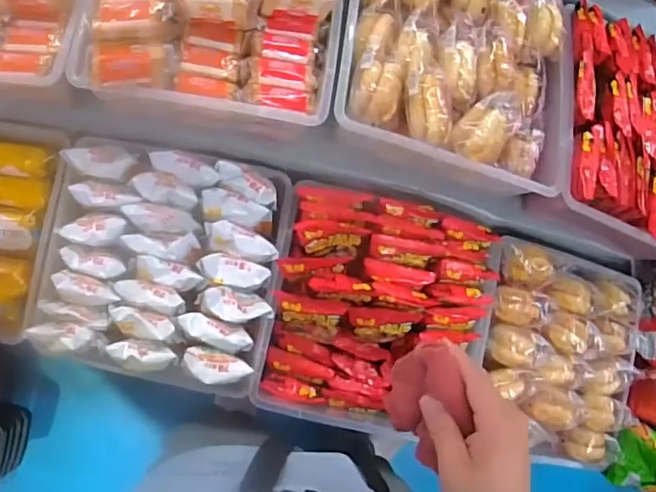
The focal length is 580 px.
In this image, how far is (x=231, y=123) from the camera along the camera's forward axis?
0.706 meters

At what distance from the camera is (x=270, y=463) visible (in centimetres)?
56.0

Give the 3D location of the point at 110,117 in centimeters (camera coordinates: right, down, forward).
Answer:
(-27.1, -17.0, 69.8)

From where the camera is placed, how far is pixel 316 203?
0.741 m

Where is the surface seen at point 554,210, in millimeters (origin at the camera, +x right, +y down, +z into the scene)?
(354, -59, 844)

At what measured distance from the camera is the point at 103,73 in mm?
574

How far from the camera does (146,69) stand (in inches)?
23.11

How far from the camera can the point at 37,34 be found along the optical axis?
0.597 m

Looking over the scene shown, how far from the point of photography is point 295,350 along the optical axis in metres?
0.784

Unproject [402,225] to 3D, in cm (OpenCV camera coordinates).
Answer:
(9.7, -2.7, 74.7)

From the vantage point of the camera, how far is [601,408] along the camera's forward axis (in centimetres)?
79.3

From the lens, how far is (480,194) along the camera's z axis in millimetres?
809
